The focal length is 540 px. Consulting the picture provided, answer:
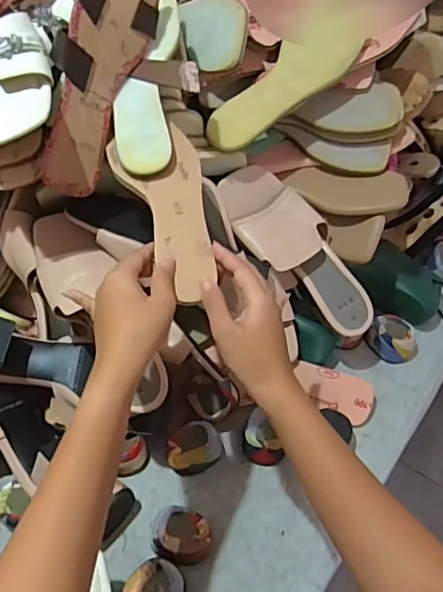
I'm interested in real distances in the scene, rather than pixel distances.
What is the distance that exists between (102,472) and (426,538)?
222 mm

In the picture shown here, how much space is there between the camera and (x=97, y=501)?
0.34 m

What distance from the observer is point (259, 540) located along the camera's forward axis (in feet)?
1.84

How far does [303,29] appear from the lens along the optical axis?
630 millimetres

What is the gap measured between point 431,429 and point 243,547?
1.00 m

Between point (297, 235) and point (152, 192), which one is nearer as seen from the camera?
point (152, 192)

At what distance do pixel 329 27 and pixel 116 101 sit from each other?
0.27m

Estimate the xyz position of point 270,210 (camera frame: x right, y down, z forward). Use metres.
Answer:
(0.057, -0.099, 0.619)

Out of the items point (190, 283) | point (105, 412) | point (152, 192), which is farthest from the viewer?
point (152, 192)

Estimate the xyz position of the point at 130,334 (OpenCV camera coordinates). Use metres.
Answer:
(-0.065, 0.028, 0.385)

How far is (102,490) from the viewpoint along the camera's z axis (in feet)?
1.15

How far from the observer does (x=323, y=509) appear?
0.38 meters

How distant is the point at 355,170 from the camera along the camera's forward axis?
64.4cm

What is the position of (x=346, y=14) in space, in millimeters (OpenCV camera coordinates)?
(145, -325, 630)

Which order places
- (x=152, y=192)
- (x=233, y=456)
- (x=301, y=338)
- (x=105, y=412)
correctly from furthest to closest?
(x=301, y=338)
(x=233, y=456)
(x=152, y=192)
(x=105, y=412)

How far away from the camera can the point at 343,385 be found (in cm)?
64.4

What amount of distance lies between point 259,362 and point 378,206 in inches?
12.35

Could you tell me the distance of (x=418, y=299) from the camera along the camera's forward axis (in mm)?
696

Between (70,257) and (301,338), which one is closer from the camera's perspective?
(70,257)

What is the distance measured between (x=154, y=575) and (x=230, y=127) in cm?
46.6

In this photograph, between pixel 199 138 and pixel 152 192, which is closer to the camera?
pixel 152 192

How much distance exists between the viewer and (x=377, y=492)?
0.38 m

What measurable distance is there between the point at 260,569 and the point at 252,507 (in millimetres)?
64
